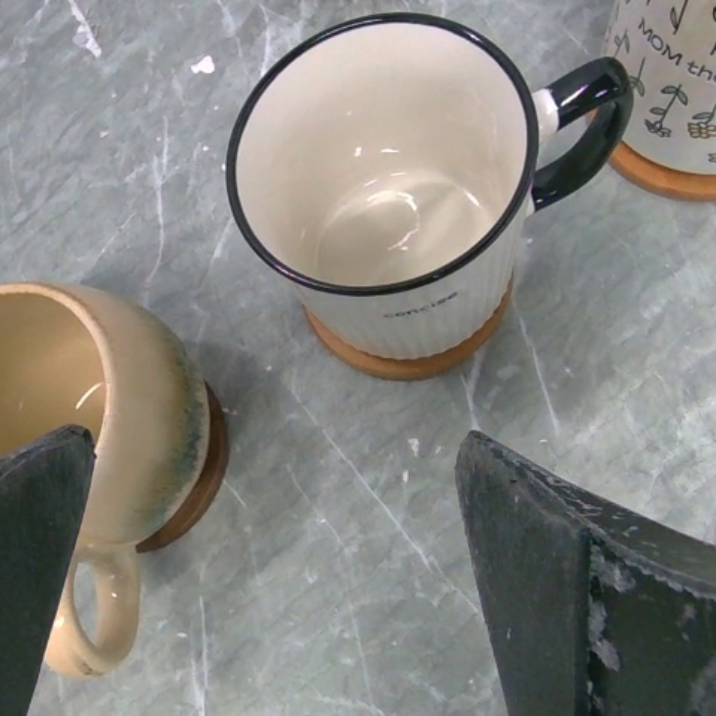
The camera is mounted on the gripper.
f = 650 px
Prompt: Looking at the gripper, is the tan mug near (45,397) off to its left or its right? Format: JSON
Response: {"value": "left"}

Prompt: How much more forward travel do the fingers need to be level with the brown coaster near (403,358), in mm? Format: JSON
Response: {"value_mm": 79}

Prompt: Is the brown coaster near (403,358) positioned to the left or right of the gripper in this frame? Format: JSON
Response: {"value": "right"}

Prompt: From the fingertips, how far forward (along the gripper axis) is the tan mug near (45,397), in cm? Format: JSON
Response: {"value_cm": 7.7}

